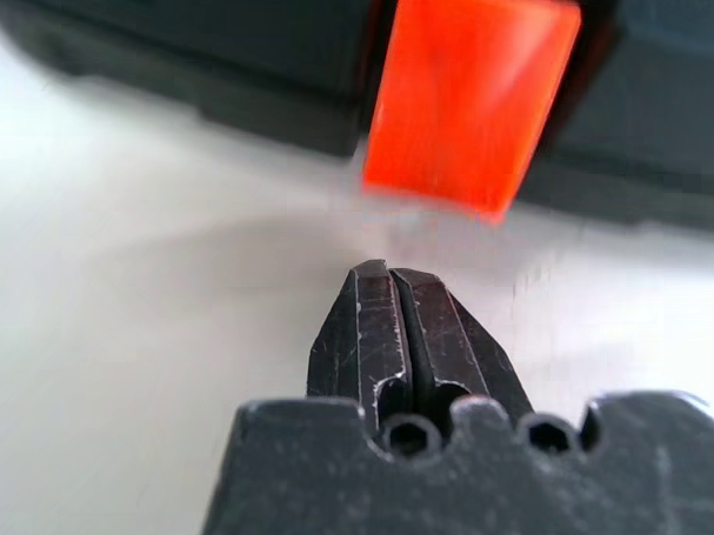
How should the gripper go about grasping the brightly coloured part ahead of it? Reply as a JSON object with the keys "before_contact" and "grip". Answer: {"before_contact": "open the fingers and line them up with the sides of the part", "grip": "close gently and check the hold before pulling"}
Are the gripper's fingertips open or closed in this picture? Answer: The fingertips are closed, or very nearly so, with only a thin gap between them.
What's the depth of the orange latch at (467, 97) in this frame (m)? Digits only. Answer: 0.073
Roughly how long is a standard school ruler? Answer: A standard school ruler is about 30 centimetres long.
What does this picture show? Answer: A dark, worn gripper points over a pale surface towards a blurry dark object with a bright orange-red part.
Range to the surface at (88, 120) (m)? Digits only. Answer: 0.118
